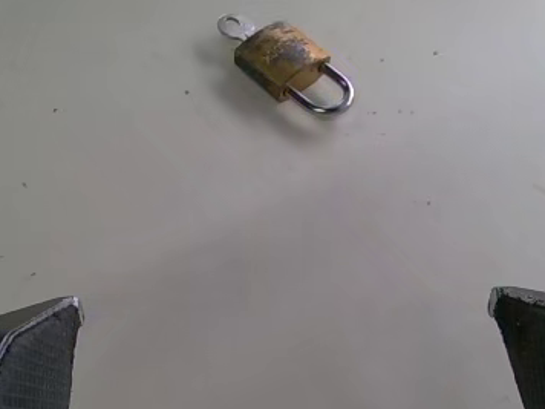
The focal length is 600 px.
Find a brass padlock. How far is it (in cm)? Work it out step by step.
Location: (277, 55)
Edge pixels: (263, 86), (307, 37)
Apparent span = √((307 − 263)² + (86 − 37)²) = 66 px
True span ≈ 2.4 cm
Distance = focal length × true span / apparent span = 600 × 2.4 / 66 = 21.8 cm
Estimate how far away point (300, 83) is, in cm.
21.4
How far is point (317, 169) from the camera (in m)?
0.202
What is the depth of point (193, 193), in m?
0.193
